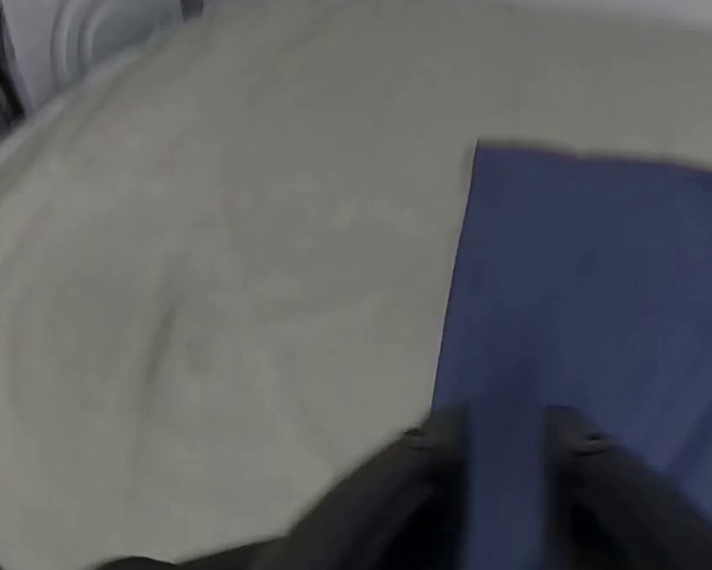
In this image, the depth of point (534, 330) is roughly 13 inches.
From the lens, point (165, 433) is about 12 inches away.
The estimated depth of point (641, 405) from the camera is 10 inches.
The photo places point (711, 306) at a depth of 12 inches.
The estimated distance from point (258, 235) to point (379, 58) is 16 inches.
